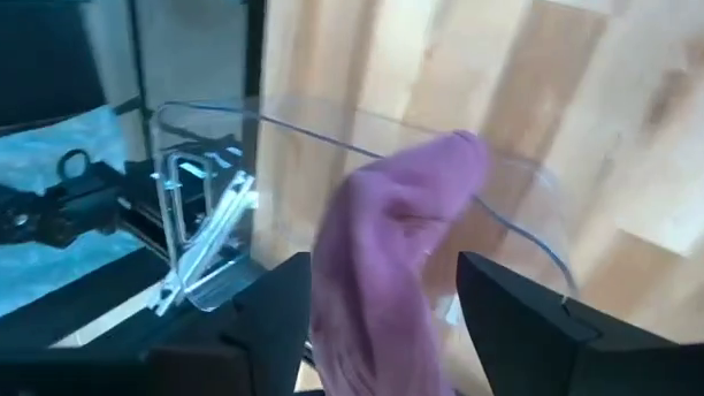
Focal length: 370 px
Query: Work out how far the spot at (311,138) is from the camera's viewpoint.
(A) 0.155 meters
(B) 0.315 meters
(C) 0.639 meters
Result: (B)
Query: Which one is less deep in the scene, the spot at (603,225) or the spot at (481,274)?
(A) the spot at (603,225)
(B) the spot at (481,274)
Result: (B)
Query: Estimate the real-world distance between the spot at (481,274) and the spot at (696,235).
(A) 0.052 meters
(B) 0.192 meters
(C) 0.124 meters
(D) 0.081 meters
Result: (B)
Query: What distance separates the spot at (696,235) from the camera?
(A) 0.199 meters
(B) 0.062 meters
(C) 0.111 meters
(D) 0.035 meters
Result: (A)
Query: farther from camera: the spot at (521,325) or the spot at (458,69)?
(A) the spot at (458,69)
(B) the spot at (521,325)
Result: (A)
Query: How much distance lies between the spot at (633,187) and the spot at (458,69), point to point?
(A) 0.212 meters
(B) 0.120 meters
Result: (B)
